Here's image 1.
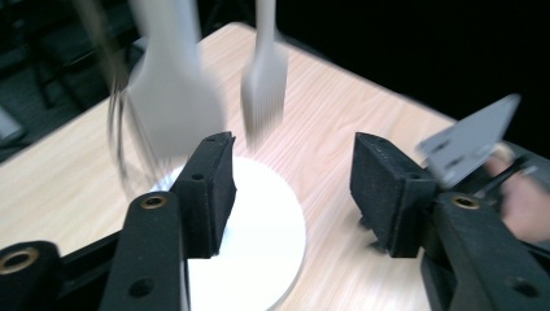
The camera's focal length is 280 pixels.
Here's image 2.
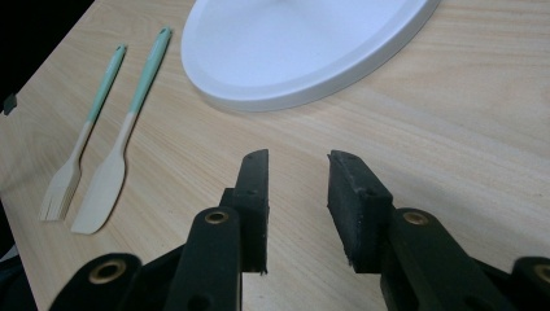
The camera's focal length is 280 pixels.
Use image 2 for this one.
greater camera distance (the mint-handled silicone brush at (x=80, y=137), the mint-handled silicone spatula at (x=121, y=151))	the mint-handled silicone brush
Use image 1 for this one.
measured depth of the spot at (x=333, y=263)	33.4 centimetres
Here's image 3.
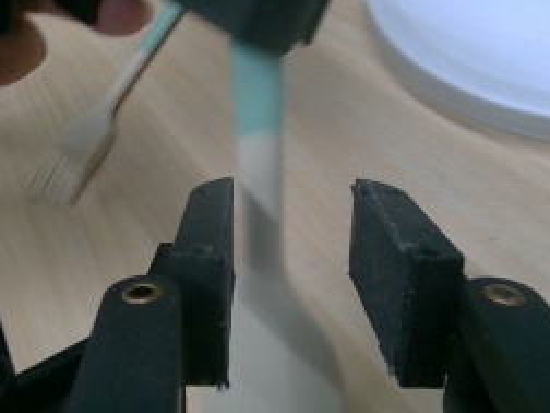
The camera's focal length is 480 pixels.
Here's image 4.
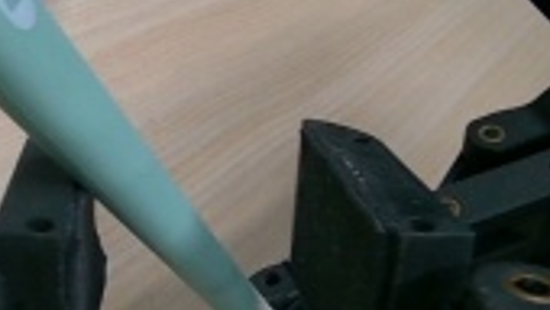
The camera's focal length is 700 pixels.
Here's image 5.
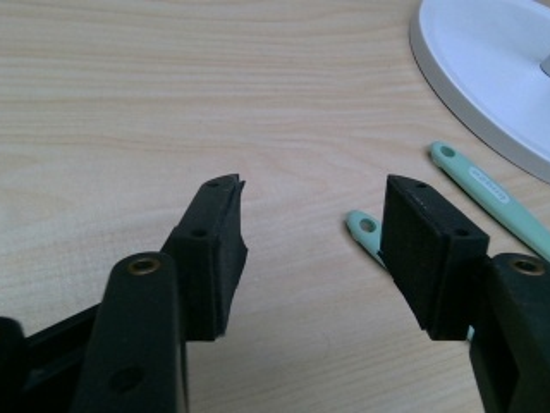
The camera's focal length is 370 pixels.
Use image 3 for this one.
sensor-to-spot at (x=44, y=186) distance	22.4 centimetres
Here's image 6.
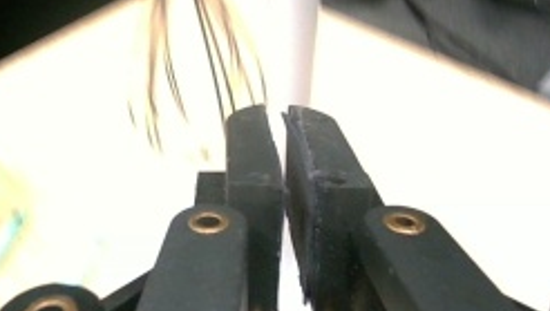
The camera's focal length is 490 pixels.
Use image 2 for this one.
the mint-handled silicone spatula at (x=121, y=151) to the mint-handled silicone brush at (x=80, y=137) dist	7.0 centimetres
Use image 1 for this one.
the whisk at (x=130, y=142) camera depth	41.5 centimetres
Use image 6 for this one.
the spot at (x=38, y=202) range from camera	39.1 centimetres
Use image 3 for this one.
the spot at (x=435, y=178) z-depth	17.3 centimetres
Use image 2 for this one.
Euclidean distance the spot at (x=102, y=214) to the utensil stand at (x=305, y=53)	19.0 centimetres
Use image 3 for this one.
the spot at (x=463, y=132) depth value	17.9 centimetres
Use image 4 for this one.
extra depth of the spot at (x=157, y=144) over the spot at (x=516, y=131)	3.3 centimetres
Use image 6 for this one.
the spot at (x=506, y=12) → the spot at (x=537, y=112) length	140.9 centimetres
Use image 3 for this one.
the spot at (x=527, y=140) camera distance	16.9 centimetres
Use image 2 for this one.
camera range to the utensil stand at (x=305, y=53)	17.4 centimetres
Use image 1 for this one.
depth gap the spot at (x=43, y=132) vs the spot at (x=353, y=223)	79.2 centimetres
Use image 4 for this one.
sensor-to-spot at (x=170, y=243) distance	8.2 centimetres
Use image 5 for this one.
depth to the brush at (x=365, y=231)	15.8 centimetres
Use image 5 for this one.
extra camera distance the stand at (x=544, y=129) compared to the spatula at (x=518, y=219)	4.1 centimetres
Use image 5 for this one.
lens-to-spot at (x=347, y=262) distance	15.0 centimetres
